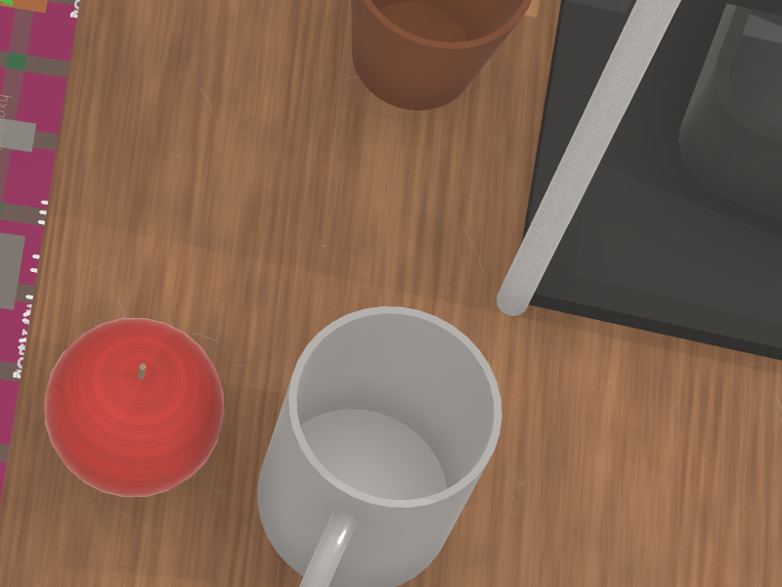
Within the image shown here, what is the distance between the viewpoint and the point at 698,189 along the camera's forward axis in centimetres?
123.3

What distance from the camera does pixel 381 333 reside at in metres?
1.10

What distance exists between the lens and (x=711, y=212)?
1.23 meters

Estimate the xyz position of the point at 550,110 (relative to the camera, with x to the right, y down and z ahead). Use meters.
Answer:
(0.070, -0.080, 1.238)

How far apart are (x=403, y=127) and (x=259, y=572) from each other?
214 mm

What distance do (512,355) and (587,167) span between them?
144 millimetres

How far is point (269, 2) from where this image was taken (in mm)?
1251

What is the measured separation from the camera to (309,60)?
124.3cm

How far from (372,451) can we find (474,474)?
0.369ft

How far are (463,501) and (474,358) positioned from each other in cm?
5.5

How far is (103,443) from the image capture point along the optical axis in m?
1.10

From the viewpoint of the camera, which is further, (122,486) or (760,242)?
(760,242)

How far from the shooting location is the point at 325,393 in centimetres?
115.0

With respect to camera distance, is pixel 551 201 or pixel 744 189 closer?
pixel 551 201

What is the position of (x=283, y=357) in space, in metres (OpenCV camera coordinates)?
(-0.045, 0.027, 1.184)

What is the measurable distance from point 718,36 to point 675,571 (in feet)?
0.77

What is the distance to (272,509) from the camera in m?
1.13

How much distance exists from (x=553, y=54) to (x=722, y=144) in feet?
0.33

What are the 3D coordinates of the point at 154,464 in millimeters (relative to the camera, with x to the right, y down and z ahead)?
(-92, 66, 1103)

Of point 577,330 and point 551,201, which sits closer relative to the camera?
point 551,201

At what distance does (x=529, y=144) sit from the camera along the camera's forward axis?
1.24 meters
